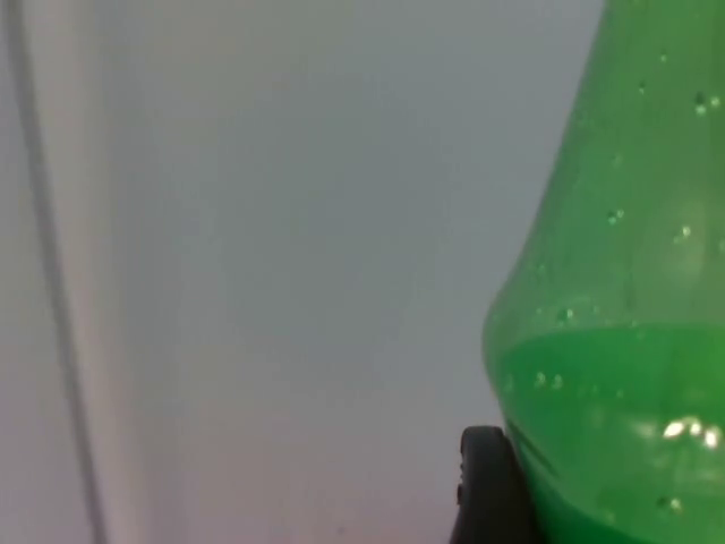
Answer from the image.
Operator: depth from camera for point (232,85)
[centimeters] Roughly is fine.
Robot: 27 cm.
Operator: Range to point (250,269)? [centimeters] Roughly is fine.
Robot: 29 cm.
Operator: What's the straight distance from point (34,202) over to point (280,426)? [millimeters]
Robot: 139 mm.
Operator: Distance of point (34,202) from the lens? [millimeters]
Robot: 226 mm.
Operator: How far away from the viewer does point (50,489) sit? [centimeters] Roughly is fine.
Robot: 24 cm.
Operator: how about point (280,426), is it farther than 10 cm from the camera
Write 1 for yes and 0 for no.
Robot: 1
